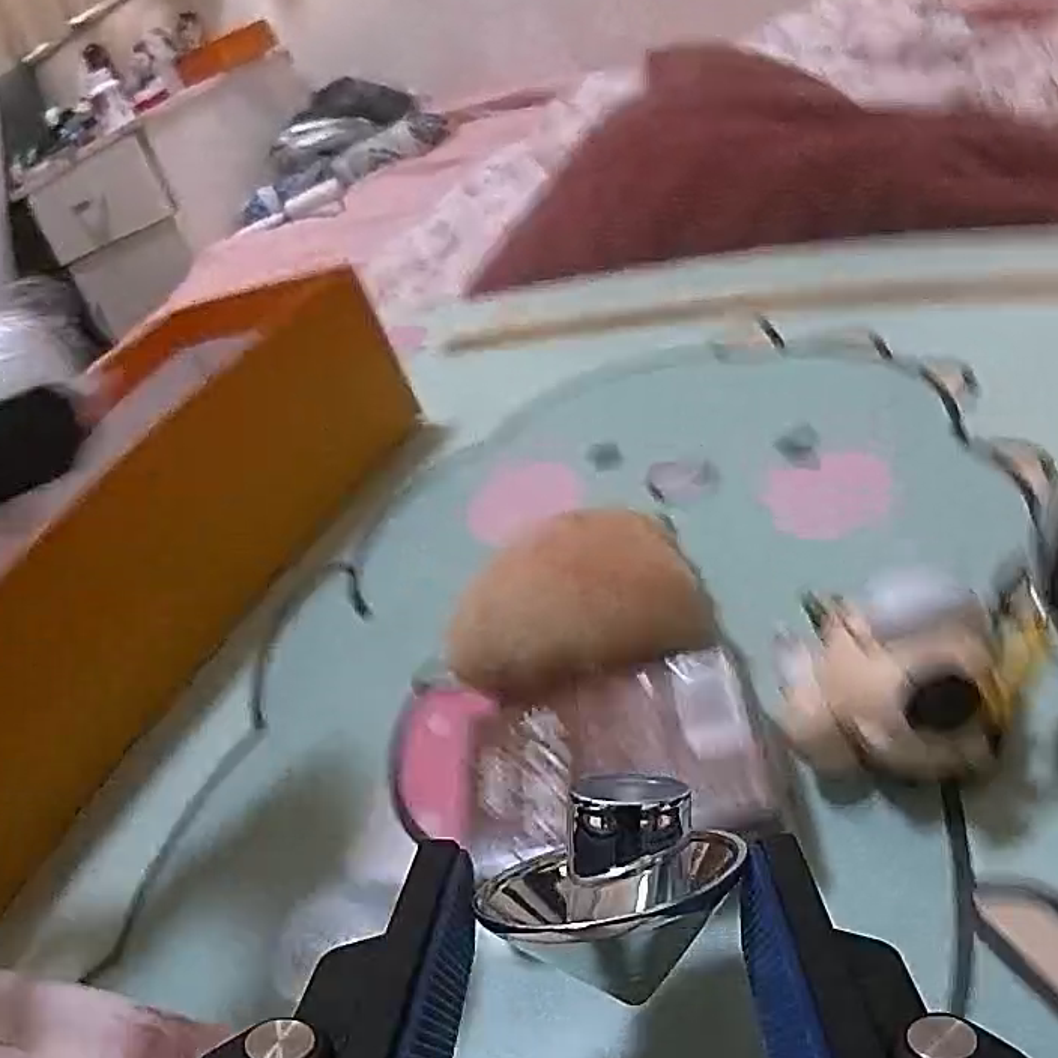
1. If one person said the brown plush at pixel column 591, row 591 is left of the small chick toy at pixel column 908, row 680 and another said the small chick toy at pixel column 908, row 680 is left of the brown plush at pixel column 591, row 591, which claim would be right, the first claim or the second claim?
the first claim
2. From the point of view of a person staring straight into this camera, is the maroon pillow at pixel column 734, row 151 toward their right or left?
left
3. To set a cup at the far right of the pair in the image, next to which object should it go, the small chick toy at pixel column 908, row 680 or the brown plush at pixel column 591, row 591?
the small chick toy
